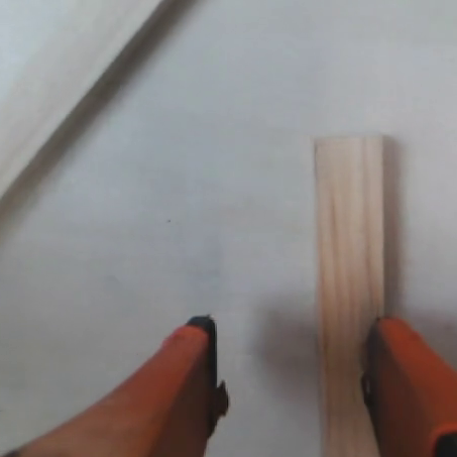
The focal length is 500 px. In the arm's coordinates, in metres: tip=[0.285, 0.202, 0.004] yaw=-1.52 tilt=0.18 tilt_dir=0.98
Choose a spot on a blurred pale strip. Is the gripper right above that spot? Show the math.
Blurred pale strip: pixel (47, 101)
Spot straight below the gripper: (304, 322)
Error right in the picture: about -0.069 m
Error up in the picture: about 0.057 m
Picture right, in the arm's axes = (cos(yaw), sin(yaw)) = (cos(-1.52), sin(-1.52)) = (0.051, -0.999)
Picture up, in the arm's axes = (-sin(yaw), cos(yaw)) = (0.999, 0.051)
Move = error right * picture right + error up * picture up = -0.069 * (0.051, -0.999) + 0.057 * (0.999, 0.051) = (0.053, 0.072) m
New position = tip + move = (0.285, 0.202) + (0.053, 0.072) = (0.338, 0.274) m
Distance to move = sqrt(0.053^2 + 0.072^2) = 0.089 m
Lined up (within 0.02 m)? 0.089 >= 0.02, so no
